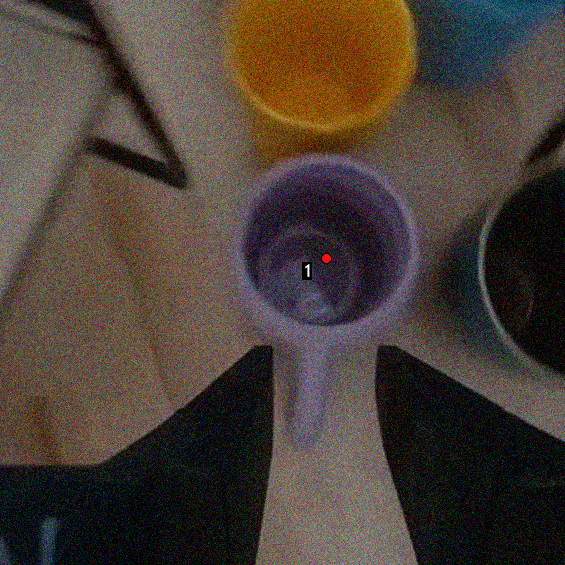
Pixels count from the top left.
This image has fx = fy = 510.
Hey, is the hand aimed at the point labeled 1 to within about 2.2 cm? No
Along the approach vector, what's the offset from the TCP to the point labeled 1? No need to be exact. 19 cm
